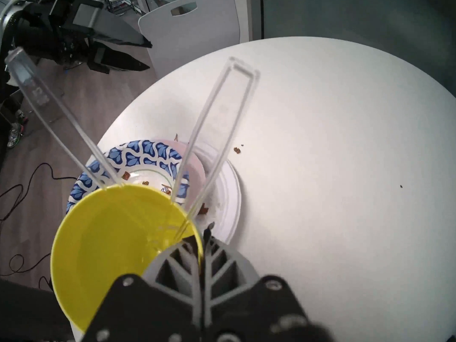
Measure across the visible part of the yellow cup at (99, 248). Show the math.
Actual size ≈ 9.6 cm
Edges: (55, 293), (156, 190)
Size in pixels = √((156 - 55)² + (293 - 190)²) = 144 px
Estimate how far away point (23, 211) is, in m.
1.429
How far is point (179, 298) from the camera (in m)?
0.071
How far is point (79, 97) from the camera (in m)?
2.200
